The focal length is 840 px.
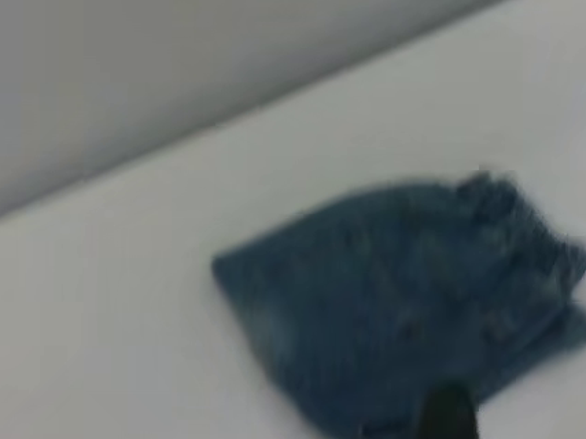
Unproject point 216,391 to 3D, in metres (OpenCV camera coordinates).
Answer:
(-0.053, 0.120, 0.586)

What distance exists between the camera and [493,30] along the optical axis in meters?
0.844

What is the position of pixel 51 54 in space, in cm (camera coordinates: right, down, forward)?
(-17.7, -12.1, 64.3)

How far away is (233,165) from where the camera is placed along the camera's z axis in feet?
2.418

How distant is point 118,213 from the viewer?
70.7 cm

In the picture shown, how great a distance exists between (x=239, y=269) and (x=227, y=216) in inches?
2.98

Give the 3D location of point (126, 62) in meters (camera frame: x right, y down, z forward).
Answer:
(-0.130, -0.124, 0.684)

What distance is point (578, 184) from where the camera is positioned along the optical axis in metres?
0.690

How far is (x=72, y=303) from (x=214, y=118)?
22.5 cm

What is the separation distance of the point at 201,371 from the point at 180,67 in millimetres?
264

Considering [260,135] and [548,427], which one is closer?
[548,427]

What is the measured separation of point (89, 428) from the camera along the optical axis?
0.577m

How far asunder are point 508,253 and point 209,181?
263mm

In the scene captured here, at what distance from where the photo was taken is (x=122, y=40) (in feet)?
2.193

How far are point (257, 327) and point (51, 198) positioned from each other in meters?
0.233

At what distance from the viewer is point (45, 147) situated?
27.60 inches

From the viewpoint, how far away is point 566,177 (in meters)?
0.697

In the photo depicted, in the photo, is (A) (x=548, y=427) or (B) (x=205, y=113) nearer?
(A) (x=548, y=427)

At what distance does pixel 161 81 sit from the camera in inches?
28.23

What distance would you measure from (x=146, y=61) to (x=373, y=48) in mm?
245

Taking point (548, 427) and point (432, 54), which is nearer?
point (548, 427)
